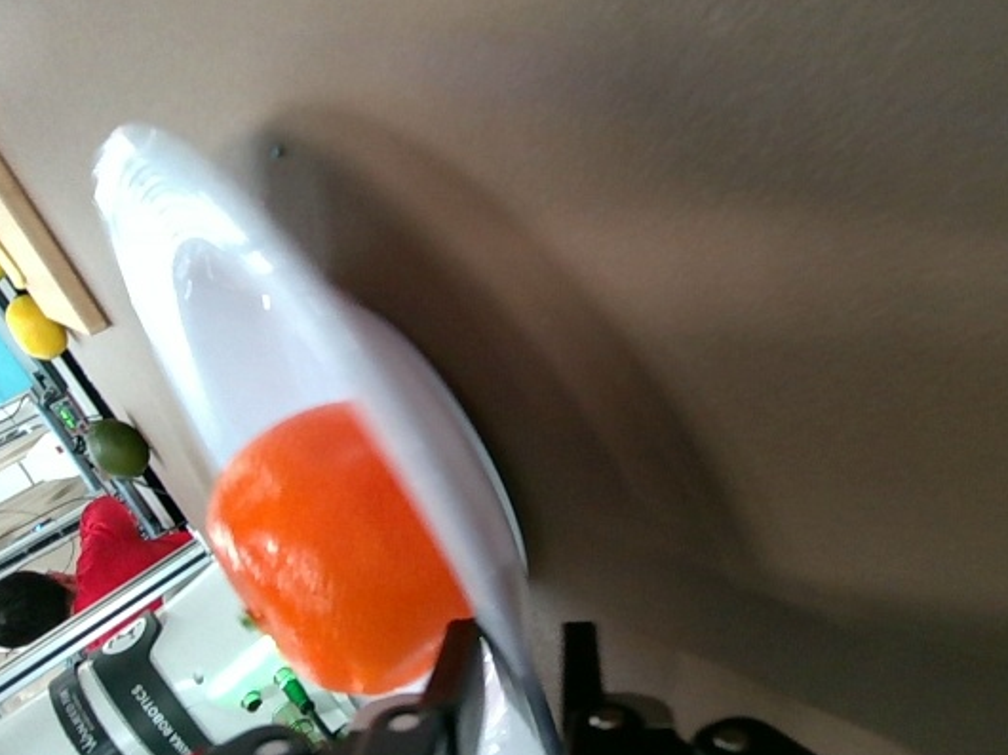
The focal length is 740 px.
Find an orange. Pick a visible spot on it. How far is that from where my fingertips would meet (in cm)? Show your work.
Where the fingertips would meet: at (524, 658), depth: about 16.4 cm
Orange: at (322, 541), depth: about 15.6 cm
Forward = object depth - fingertip depth = 15.6 - 16.4 = -0.8 cm
Right of the fingertips: about -4.3 cm
Down from the fingertips: about -2.8 cm
Straight-line distance = sqrt(forward^2 + right^2 + down^2) = sqrt((-0.8)^2 + (-4.3)^2 + (-2.8)^2) = 5.2 cm
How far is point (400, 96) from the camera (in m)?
0.14
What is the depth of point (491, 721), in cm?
20.1
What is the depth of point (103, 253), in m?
0.47
